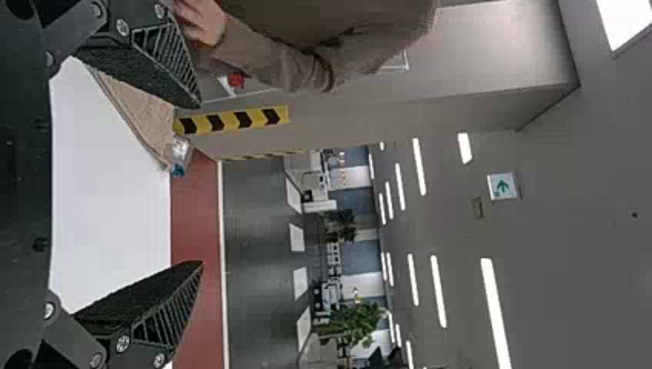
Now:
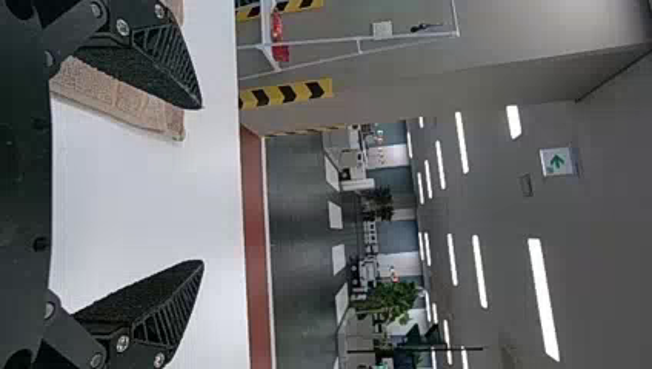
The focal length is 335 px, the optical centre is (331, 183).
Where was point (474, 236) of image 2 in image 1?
[432, 256]
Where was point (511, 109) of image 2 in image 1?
[462, 136]
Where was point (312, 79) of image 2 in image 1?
[269, 105]
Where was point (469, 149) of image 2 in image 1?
[426, 172]
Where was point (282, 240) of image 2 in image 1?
[239, 265]
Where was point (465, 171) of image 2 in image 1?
[422, 193]
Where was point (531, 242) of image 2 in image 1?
[483, 262]
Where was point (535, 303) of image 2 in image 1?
[490, 322]
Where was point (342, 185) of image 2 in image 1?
[304, 207]
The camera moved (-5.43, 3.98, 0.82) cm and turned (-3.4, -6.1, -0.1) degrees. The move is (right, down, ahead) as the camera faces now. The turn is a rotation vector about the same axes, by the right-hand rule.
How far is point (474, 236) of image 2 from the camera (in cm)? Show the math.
Same point in image 1: (432, 256)
Lens distortion: small
Without the rotation = (432, 256) rotated by (3.4, 6.1, 0.1) degrees = (471, 238)
Shift in x = 471 - 474 = -3 px, too small to triangulate
Depth ~ 608.9 cm
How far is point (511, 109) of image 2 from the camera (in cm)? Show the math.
Same point in image 1: (462, 136)
Lens distortion: small
Without the rotation = (462, 136) rotated by (3.4, 6.1, 0.1) degrees = (507, 113)
Shift in x = 507 - 511 = -4 px, too small to triangulate
Depth ~ 391.5 cm
